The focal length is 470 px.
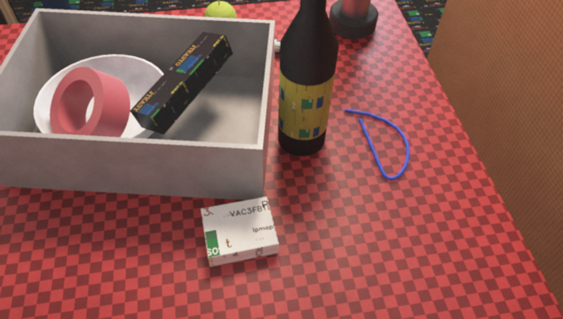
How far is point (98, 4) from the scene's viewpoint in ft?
7.682

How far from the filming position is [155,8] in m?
2.329

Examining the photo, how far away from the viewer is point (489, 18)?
2.976ft

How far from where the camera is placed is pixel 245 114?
0.772 m

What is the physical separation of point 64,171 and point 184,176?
0.167 meters

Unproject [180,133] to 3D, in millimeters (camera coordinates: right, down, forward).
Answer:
(-161, -41, 744)

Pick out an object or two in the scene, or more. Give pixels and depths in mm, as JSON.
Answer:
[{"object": "box", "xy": [182, 82], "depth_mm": 653}]

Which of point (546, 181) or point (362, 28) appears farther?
point (362, 28)

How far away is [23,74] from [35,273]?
303 millimetres

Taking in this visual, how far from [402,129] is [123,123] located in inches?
17.13

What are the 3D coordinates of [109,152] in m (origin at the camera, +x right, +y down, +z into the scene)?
(-0.222, -0.009, 0.601)

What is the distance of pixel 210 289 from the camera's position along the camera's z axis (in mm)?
594

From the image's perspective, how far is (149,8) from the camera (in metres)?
2.331

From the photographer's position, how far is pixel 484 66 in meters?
0.945

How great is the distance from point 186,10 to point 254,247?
560mm

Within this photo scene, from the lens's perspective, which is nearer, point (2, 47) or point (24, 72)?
point (24, 72)

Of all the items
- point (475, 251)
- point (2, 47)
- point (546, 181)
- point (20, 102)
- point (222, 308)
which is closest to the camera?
point (222, 308)

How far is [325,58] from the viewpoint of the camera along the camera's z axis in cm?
57.9
